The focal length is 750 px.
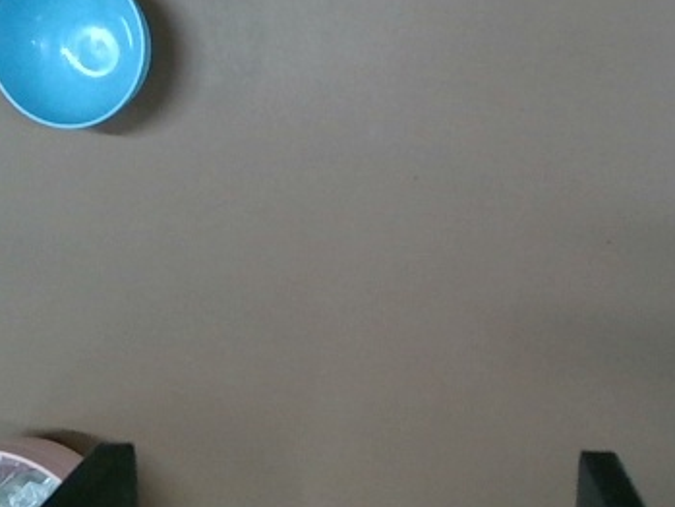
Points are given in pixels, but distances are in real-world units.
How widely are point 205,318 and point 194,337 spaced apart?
0.071 ft

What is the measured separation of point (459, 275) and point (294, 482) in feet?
0.809

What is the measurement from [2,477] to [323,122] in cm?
42.5

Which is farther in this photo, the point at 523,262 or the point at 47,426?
the point at 47,426

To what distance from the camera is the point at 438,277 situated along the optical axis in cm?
65.0

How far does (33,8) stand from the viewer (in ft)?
2.076

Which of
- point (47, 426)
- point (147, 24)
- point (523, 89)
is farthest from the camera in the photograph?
point (47, 426)

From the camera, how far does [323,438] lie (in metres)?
0.695

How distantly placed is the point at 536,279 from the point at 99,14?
0.434m

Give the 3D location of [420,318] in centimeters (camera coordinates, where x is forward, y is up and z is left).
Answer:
(66.0, -5.6, -7.4)

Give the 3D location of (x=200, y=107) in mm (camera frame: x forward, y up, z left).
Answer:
(659, 128, 118)

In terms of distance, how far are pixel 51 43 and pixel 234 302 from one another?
0.272 m

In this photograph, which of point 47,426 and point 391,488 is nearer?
point 391,488

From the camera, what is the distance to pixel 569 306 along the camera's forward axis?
2.084ft

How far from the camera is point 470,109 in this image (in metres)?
0.620

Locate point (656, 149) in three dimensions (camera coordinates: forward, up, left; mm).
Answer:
(599, 86, -266)

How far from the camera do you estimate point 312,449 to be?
699 millimetres

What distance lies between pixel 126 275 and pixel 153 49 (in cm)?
20.3

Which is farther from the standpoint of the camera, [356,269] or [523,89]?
[356,269]

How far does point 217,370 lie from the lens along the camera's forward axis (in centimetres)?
70.1

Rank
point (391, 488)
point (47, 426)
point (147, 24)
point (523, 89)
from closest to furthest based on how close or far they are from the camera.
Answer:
point (523, 89), point (147, 24), point (391, 488), point (47, 426)

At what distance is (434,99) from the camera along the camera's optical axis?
0.623 metres

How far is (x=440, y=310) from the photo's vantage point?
0.655 meters
